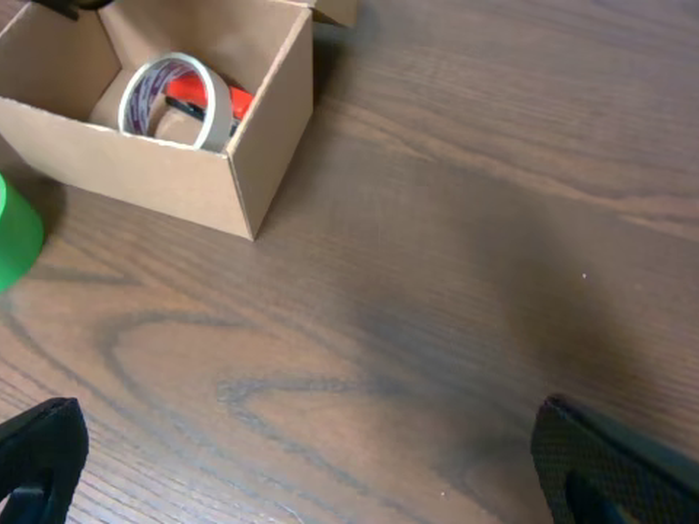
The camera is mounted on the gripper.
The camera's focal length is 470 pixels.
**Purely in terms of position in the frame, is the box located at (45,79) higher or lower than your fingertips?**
higher

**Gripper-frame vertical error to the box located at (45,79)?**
up 0.048 metres

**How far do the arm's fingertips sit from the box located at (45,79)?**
0.368 metres

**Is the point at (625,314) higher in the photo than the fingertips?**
yes

